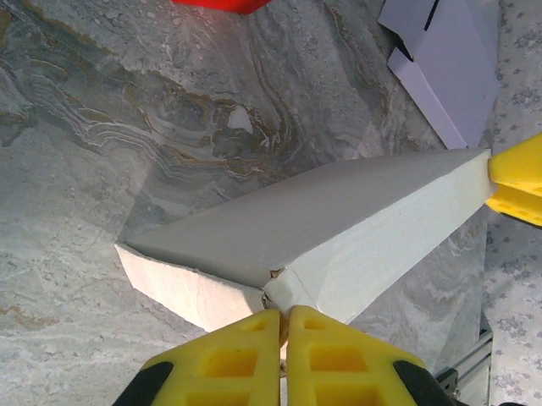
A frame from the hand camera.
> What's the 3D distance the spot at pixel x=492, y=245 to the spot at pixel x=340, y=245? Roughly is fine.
73 cm
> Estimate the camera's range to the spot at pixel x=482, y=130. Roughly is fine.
51 cm
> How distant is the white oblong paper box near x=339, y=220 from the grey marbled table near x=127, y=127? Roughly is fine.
13 cm
